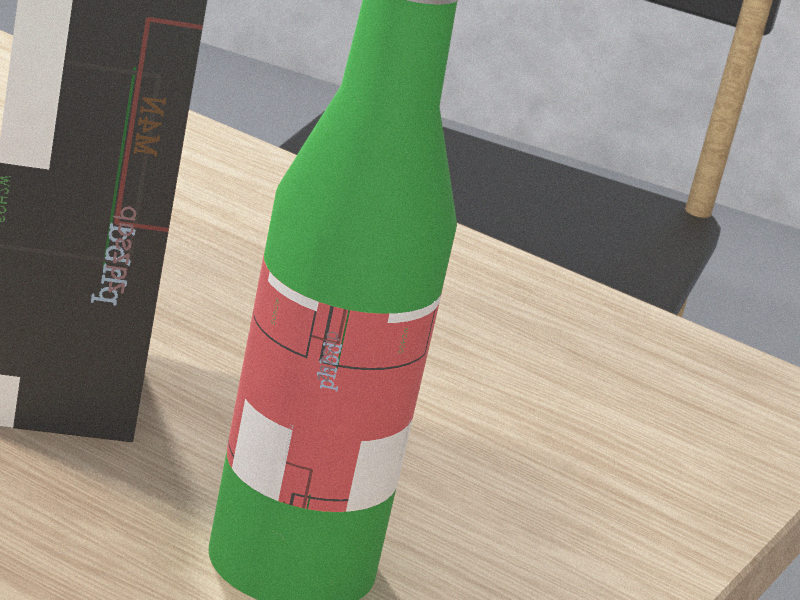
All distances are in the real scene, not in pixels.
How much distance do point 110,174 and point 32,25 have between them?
6.1cm

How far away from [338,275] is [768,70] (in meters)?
2.86

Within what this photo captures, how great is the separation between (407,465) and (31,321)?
15.7cm

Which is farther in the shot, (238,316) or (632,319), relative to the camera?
(632,319)

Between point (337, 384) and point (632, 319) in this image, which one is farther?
point (632, 319)

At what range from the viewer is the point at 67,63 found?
2.418 feet

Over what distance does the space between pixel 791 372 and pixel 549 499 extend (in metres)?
0.20

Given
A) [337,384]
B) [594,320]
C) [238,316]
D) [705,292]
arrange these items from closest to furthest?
1. [337,384]
2. [238,316]
3. [594,320]
4. [705,292]

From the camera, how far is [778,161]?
3492mm

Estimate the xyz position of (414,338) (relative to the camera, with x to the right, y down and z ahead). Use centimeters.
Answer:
(0.5, 1.2, 69.7)

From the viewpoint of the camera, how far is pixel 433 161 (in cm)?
67.8

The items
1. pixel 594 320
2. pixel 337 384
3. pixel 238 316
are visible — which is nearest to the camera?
pixel 337 384

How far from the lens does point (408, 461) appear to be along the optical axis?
0.84m

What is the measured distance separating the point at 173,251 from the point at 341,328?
0.29m

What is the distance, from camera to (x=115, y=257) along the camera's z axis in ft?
2.53

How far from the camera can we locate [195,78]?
11.773 ft

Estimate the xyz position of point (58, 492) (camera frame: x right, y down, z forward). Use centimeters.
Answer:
(-12.2, 6.9, 76.7)

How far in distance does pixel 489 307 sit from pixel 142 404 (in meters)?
0.20

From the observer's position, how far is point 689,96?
11.488ft

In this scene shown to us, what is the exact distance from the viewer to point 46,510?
0.76 metres

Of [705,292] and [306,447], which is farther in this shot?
[705,292]

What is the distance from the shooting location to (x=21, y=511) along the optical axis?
0.75 m

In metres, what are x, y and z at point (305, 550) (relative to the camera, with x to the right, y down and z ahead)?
(-0.032, 0.084, 0.721)
